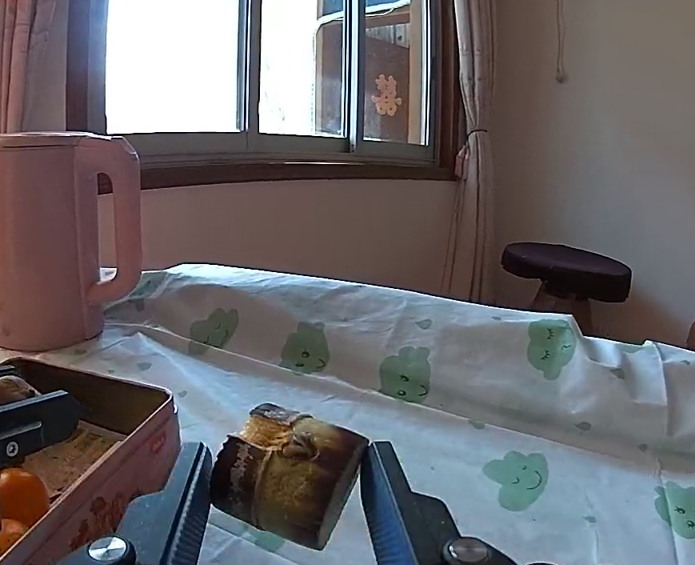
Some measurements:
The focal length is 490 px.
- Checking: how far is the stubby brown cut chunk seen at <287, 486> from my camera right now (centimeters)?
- It's 10.3 cm away.
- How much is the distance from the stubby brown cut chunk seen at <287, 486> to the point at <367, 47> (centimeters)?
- Close to 209.5 cm.
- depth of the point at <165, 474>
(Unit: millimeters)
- The depth is 256 mm.
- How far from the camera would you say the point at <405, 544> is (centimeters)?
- Roughly 7.5 cm.
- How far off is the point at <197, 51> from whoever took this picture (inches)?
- About 53.0 in.
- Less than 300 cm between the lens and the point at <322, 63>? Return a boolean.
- true
